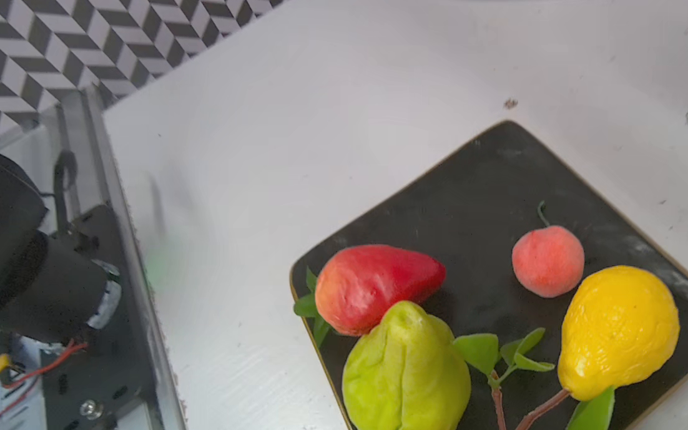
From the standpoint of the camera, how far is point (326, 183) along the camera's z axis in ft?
1.175

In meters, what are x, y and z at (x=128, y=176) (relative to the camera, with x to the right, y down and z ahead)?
(-0.202, -0.032, 0.451)

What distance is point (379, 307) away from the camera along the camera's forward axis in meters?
0.226

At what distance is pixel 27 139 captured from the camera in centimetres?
53.2

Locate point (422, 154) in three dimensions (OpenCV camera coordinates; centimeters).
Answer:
(6.7, -4.6, 33.9)

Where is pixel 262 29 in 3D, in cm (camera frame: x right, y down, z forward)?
(-8.8, -20.1, 52.3)

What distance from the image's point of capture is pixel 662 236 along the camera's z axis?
9.26 inches

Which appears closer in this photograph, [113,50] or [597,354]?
[597,354]

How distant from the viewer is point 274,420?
0.269 m

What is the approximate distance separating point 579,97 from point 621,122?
4.0 cm

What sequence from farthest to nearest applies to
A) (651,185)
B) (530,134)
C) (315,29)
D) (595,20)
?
(315,29) > (595,20) > (530,134) > (651,185)

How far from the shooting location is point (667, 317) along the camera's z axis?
16.9 centimetres

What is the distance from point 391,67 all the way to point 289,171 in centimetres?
13.8

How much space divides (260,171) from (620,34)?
13.15 inches

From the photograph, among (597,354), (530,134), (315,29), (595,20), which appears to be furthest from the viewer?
(315,29)

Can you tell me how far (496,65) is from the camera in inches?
14.28

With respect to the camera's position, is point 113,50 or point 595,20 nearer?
point 595,20

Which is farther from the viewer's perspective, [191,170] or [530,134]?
[191,170]

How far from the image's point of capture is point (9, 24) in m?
0.501

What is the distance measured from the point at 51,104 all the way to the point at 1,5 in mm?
100

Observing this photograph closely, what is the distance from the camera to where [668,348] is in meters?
0.168

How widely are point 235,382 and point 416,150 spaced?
21.0cm

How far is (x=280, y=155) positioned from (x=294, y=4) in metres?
0.232
